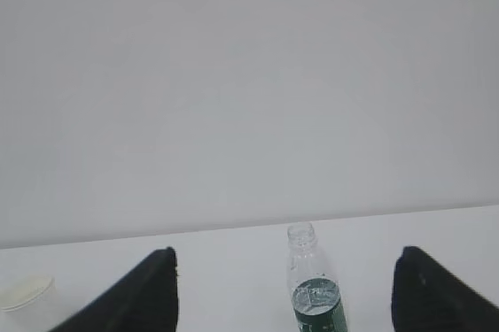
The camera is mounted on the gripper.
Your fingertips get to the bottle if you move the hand 3.8 cm to the right, 23.0 cm down and 27.9 cm forward.
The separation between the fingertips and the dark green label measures 39.9 cm.
